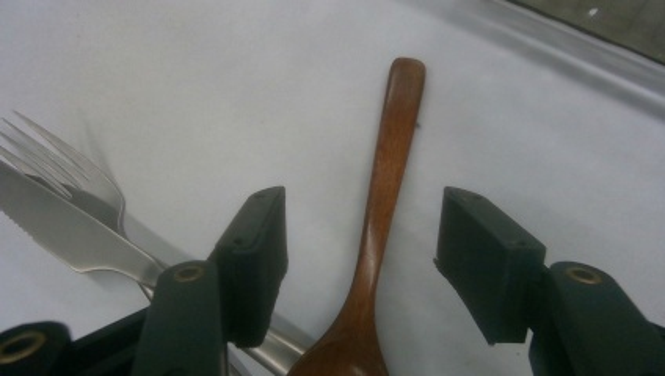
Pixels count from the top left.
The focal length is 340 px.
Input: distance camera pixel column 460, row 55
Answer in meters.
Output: 0.154 m
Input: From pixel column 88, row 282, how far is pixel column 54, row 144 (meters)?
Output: 0.075 m
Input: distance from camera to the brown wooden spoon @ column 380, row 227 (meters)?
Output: 0.135 m
